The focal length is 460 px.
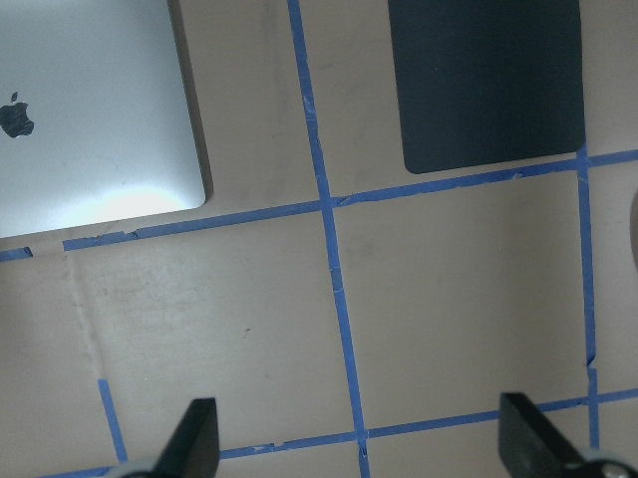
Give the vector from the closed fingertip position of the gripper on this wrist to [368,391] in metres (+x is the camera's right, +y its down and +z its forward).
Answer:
(0.036, 0.097, 0.307)

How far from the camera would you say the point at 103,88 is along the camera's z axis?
40.5 cm

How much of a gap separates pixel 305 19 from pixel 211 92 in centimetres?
10.3

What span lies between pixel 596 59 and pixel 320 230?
0.945 feet

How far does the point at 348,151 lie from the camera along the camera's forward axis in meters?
0.422

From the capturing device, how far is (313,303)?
0.449 metres

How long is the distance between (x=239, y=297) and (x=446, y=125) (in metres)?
0.250

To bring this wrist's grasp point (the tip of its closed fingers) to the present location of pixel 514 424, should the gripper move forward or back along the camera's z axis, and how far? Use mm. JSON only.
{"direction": "back", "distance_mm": 28}

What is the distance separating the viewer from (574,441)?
48.1 centimetres

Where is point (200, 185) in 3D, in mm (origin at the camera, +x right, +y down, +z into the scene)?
(-109, -48, 420)

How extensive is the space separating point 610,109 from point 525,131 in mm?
79

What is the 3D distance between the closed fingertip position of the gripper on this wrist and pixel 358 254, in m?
0.285

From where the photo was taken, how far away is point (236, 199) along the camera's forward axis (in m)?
0.429

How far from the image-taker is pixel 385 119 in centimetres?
41.6

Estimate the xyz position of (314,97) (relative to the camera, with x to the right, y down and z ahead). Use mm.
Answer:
(-6, -126, 412)

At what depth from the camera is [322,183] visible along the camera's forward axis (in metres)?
0.427

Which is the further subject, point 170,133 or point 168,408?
point 168,408

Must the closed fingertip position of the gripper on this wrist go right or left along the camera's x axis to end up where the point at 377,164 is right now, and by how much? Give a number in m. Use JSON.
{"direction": "right", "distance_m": 0.040}

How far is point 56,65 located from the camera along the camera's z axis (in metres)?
0.401

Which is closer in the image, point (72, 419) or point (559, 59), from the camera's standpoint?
point (559, 59)

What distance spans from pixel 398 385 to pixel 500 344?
110 mm

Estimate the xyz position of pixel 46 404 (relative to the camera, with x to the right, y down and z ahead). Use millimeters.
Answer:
(-279, 169, 469)

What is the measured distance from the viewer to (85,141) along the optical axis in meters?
0.413

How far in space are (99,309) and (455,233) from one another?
349 mm
